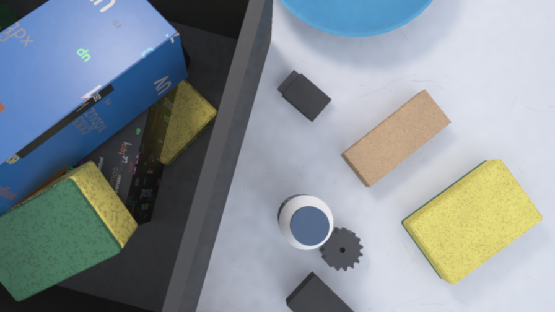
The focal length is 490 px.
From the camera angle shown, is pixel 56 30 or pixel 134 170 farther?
pixel 134 170

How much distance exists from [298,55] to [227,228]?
188mm

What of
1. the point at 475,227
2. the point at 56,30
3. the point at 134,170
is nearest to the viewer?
the point at 56,30

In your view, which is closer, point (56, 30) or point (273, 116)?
point (56, 30)

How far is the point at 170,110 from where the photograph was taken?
17.82 inches

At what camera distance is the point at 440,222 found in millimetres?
461

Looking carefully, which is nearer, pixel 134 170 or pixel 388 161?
pixel 134 170

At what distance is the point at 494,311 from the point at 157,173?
14.08 inches

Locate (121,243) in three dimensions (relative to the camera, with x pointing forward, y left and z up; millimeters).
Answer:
(344, 109, -61)

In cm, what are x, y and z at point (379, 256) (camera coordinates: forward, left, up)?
(49.0, -10.1, -10.0)

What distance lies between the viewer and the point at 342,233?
1.531 ft

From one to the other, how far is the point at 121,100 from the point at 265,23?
0.12 m

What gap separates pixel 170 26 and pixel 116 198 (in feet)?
0.43

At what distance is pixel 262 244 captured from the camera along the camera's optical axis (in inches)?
19.18

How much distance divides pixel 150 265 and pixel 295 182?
0.538ft

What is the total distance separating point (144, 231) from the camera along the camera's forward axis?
1.581ft

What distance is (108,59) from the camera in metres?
0.32

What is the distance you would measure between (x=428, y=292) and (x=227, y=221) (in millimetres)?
211

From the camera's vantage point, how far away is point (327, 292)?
46.2cm

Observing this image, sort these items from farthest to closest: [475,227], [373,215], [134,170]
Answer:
[373,215], [475,227], [134,170]

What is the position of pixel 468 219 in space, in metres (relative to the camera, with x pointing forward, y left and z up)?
(0.462, -0.179, -0.060)

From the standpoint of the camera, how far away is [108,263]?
1.573ft

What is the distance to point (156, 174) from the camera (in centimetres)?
45.9
